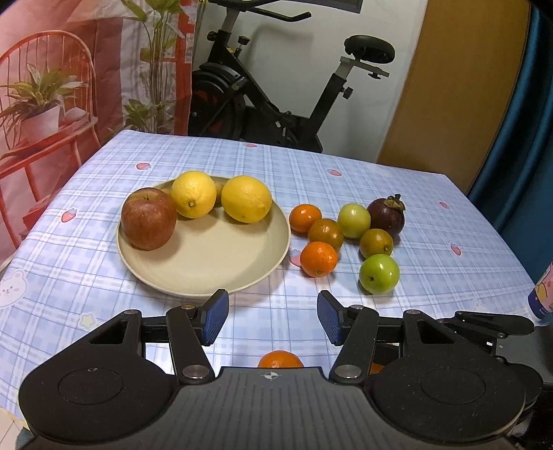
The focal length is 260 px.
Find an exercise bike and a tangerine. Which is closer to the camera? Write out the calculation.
Exercise bike: pixel (219, 113), depth ~ 112.8 cm
Tangerine: pixel (319, 257), depth ~ 26.2 cm
Comparison: 26.2 < 112.8
Answer: tangerine
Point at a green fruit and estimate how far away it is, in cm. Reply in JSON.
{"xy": [379, 272], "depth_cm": 25.3}
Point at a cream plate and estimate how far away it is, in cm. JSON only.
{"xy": [212, 252], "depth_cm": 27.6}
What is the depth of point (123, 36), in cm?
56.3
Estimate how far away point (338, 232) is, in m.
0.29
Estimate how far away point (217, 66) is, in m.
0.99
